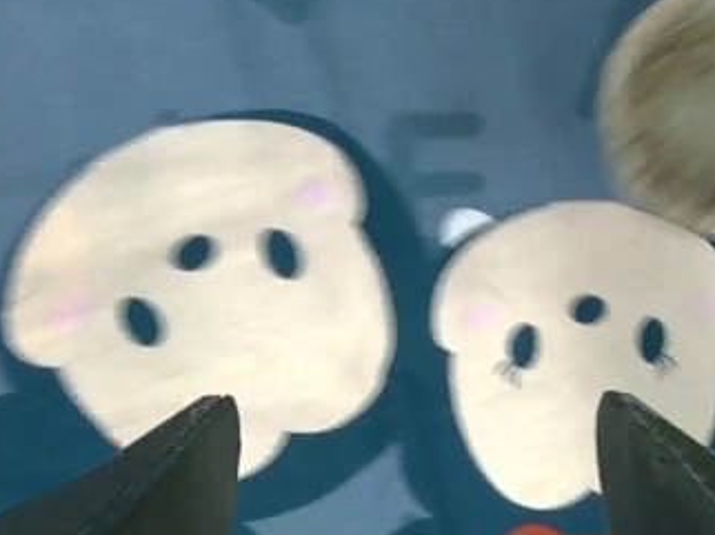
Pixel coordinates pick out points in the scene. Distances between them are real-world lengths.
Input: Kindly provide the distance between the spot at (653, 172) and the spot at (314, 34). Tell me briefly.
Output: Approximately 5.6 in.
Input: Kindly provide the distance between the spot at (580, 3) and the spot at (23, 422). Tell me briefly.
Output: Approximately 10.5 in.
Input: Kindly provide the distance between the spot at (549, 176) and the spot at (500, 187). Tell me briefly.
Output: Approximately 0.8 in.
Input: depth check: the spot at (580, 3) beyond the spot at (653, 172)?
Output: Yes.
